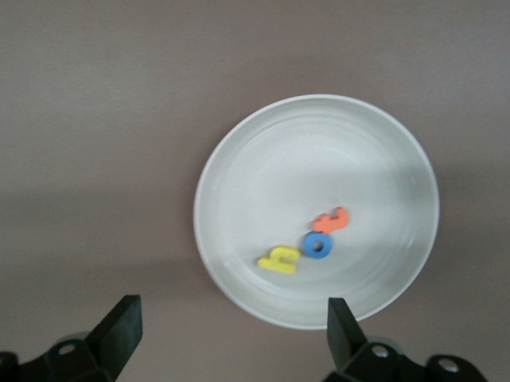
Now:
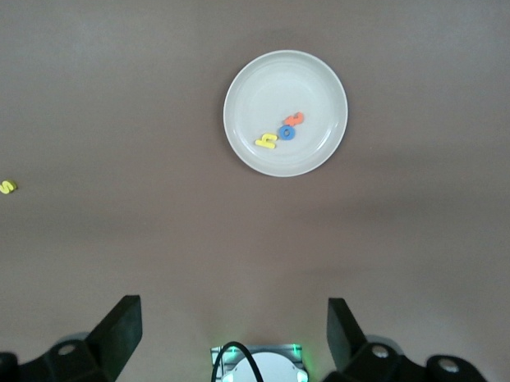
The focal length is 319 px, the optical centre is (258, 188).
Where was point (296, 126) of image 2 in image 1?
[334, 233]
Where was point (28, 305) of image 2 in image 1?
out of view
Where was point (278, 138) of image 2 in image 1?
[302, 256]
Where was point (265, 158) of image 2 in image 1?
[277, 291]
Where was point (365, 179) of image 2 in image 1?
[467, 326]
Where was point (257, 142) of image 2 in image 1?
[262, 262]
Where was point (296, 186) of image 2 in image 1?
hidden
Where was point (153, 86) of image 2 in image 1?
[70, 163]
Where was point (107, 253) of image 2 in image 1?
out of view
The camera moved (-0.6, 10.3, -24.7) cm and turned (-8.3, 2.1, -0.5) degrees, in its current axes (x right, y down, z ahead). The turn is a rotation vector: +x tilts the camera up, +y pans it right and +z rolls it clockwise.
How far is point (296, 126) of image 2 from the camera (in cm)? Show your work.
Same point in image 1: (334, 233)
Lens distortion: small
Without the rotation = (334, 233) rotated by (8.3, -2.1, 0.5) degrees = (321, 187)
Parallax in y = 187 − 126 = 61 px
Pixels from centre = 187 − 188 = -1 px
Depth = (focal length × move down − pixels from centre × move ahead) ÷ parallax = (319 × 10.3 − (-1) × (-24.7)) ÷ 61 = (3285.7 − 24.7) ÷ 61 = 3261 ÷ 61 = 53.5 cm
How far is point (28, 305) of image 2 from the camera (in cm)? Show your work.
Same point in image 1: out of view, so can't triangulate
Depth by eye ≈ 64.5 cm
